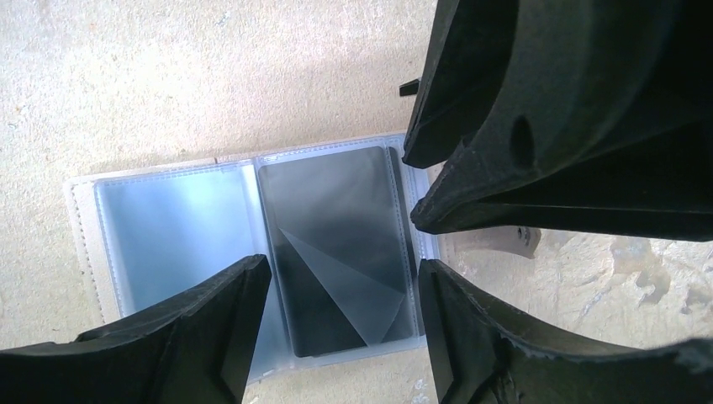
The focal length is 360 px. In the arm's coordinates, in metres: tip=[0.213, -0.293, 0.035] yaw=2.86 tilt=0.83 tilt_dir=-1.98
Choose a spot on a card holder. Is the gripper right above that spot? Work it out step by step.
Card holder: pixel (310, 205)
Going straight down, the gripper lands at: (341, 261)
Offset right in the image ≈ -0.012 m
Offset up in the image ≈ 0.024 m
Image right, in the arm's axes = (cos(yaw), sin(yaw)) = (cos(2.86), sin(2.86)) = (-0.961, 0.278)
Image up, in the arm's axes = (-sin(yaw), cos(yaw)) = (-0.278, -0.961)
Move = offset right * image right + offset up * image up = -0.012 * (-0.961, 0.278) + 0.024 * (-0.278, -0.961) = (0.005, -0.026) m
New position = tip + move = (0.213, -0.293) + (0.005, -0.026) = (0.218, -0.319) m
Length of the move = sqrt(0.005^2 + (-0.026)^2) = 0.026 m
Lined up (within 0.02 m)? 0.026 >= 0.02, so no
